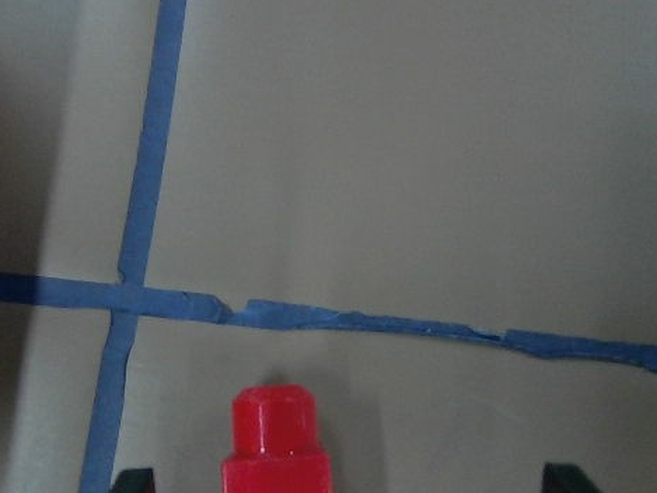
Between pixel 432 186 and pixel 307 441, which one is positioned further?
pixel 432 186

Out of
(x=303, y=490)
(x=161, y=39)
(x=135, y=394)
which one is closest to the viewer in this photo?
(x=303, y=490)

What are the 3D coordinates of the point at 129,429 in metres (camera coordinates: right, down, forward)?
(-0.067, 0.061, 0.216)

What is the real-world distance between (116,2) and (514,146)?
157 mm

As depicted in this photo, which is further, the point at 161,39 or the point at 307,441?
the point at 161,39

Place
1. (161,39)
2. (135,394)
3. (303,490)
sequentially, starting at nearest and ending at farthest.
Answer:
(303,490)
(135,394)
(161,39)

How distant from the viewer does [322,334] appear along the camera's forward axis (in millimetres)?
225

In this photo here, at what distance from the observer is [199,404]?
0.717ft

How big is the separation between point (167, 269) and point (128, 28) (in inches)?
3.65

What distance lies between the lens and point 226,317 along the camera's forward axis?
0.22 m

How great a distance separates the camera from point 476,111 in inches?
9.53

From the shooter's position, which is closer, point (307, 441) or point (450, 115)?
point (307, 441)

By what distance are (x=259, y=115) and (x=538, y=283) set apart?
0.380ft

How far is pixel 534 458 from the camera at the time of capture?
22.2 centimetres

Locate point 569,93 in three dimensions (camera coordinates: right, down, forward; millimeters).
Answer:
(89, -57, 245)

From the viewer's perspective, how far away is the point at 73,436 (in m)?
0.21

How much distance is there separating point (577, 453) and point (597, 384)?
0.079 ft

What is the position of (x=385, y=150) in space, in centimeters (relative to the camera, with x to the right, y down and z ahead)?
(2.1, -3.5, 23.8)

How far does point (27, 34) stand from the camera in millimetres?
238

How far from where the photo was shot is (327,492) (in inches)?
7.24

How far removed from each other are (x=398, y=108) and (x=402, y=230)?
46 millimetres

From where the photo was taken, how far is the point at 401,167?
0.24m

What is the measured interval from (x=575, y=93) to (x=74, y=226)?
0.617ft
